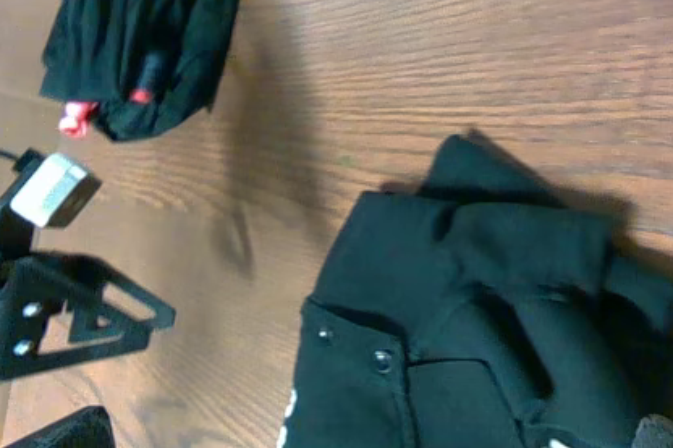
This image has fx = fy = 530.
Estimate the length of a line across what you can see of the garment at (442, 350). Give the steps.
True size ≈ 19.4 cm
Edge pixels: (303, 329), (667, 385)
Size in the image = √((667 - 303)² + (385 - 329)²) = 368 px
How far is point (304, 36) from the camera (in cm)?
43.8
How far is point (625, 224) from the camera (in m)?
0.25
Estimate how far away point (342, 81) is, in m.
0.40
